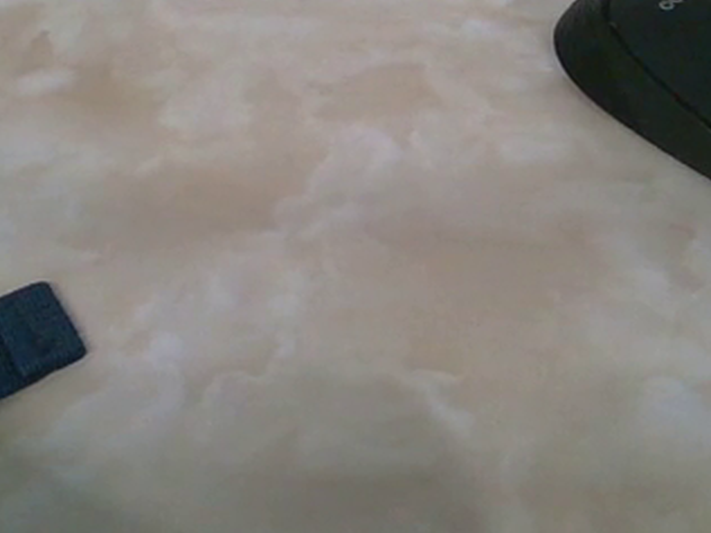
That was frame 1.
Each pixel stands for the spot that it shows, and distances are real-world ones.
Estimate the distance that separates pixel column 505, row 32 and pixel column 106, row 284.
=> That's roughly 148 millimetres.
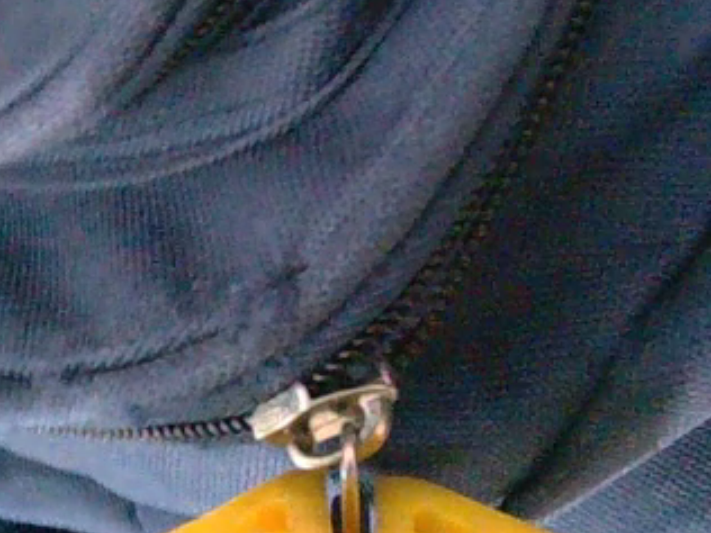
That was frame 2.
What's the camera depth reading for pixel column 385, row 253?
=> Approximately 102 millimetres.
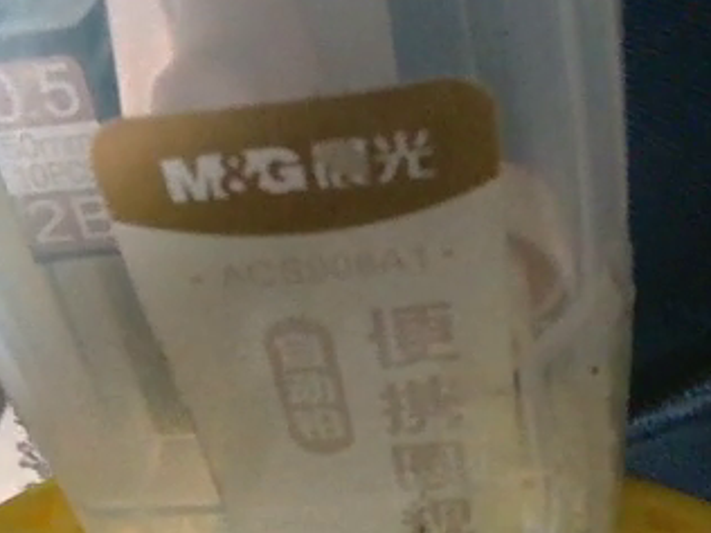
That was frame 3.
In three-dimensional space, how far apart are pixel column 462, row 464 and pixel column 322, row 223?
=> They're about 25 millimetres apart.
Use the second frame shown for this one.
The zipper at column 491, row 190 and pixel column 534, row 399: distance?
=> Somewhere around 29 millimetres.
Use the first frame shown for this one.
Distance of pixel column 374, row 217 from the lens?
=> Estimated at 232 millimetres.
